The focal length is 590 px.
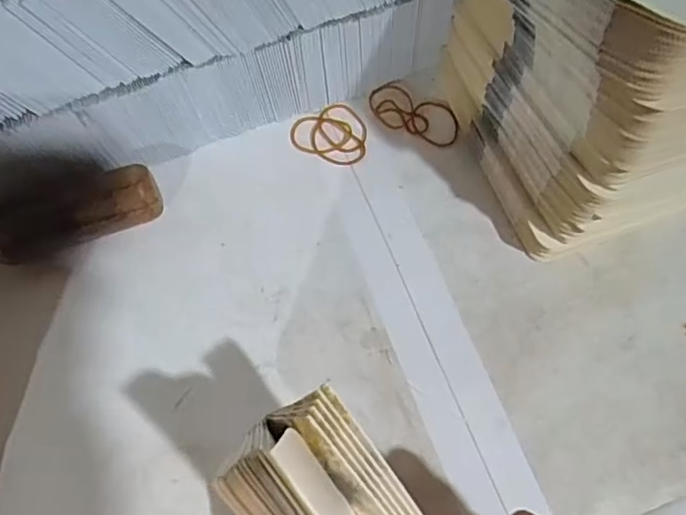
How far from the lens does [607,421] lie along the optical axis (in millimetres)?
341

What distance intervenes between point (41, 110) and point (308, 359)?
20.6 centimetres

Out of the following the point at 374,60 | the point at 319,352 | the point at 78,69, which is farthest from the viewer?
the point at 374,60

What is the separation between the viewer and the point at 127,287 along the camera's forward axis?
37.3 centimetres

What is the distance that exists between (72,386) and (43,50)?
0.187m

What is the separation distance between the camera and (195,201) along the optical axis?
1.309ft

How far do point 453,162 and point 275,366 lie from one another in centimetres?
18.3

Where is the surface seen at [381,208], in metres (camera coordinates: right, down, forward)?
(0.026, -0.033, 0.391)

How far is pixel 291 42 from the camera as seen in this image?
35.8 cm

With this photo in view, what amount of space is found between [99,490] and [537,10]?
34.3cm

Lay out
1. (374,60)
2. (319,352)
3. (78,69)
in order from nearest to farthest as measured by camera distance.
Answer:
1. (78,69)
2. (319,352)
3. (374,60)

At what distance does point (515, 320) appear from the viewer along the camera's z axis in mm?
364

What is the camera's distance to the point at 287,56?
0.367m

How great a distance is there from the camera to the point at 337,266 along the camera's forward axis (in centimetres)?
37.9

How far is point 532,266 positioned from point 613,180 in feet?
0.346

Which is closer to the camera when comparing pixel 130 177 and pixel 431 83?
pixel 130 177

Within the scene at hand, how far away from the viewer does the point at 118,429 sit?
35.0 cm

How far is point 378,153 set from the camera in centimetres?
40.8

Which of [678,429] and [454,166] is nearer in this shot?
[678,429]

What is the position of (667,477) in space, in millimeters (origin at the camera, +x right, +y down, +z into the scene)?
(187, 126, 329)

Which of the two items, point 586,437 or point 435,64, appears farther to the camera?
point 435,64

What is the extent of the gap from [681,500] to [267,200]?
311 mm

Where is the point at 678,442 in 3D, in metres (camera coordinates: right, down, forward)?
(0.196, 0.108, 0.334)
